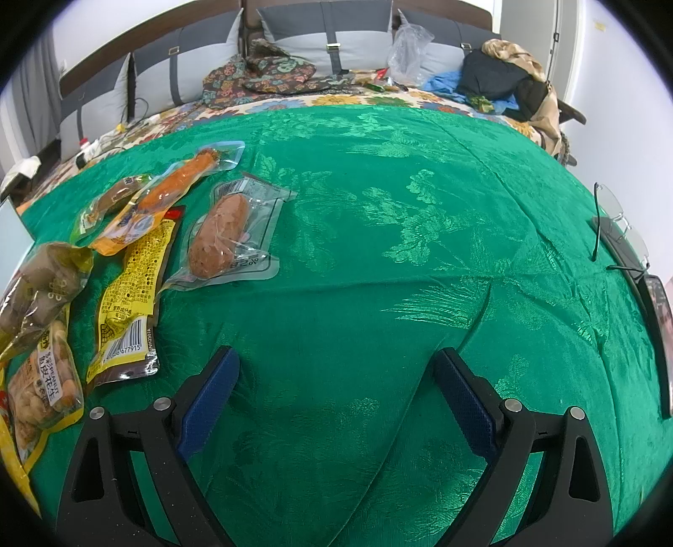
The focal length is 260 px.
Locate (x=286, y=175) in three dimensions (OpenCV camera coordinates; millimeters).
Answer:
(-41, -90, 213)

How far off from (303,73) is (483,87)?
70.0 cm

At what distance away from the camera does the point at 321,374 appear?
112 millimetres

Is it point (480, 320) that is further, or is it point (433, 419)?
point (480, 320)

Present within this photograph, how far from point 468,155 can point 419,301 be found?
0.23 m

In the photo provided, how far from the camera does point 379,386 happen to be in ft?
0.35

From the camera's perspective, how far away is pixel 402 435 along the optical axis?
9.4 cm

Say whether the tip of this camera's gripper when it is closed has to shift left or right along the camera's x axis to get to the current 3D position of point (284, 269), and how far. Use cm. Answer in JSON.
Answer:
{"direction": "left", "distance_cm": 3.0}

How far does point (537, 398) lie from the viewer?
0.314 ft

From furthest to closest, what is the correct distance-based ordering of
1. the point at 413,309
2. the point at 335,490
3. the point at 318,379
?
the point at 413,309
the point at 318,379
the point at 335,490

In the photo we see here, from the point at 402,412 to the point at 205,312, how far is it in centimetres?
11.4

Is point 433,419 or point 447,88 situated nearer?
point 433,419

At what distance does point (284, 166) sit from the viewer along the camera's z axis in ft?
0.73

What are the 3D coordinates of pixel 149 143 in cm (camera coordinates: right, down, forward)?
(-32.2, -23.7, 32.5)

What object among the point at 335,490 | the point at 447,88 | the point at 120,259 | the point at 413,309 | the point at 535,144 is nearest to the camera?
the point at 335,490

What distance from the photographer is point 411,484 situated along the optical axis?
8.0 centimetres

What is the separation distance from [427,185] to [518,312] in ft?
0.43

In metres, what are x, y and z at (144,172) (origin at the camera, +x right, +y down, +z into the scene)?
(-0.244, -0.137, 0.251)

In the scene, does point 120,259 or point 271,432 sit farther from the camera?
point 120,259

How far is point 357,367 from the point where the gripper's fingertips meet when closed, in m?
0.02

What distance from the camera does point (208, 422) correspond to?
7.5 cm

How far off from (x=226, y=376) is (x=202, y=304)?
0.06 metres

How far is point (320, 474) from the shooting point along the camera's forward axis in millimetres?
85

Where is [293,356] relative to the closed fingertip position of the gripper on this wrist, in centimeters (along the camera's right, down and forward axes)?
(-2.0, 0.0, -1.1)

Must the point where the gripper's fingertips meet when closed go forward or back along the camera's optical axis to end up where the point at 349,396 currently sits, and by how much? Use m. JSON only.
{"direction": "back", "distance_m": 0.023}

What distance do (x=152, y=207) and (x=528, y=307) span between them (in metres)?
0.29

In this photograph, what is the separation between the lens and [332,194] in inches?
7.67
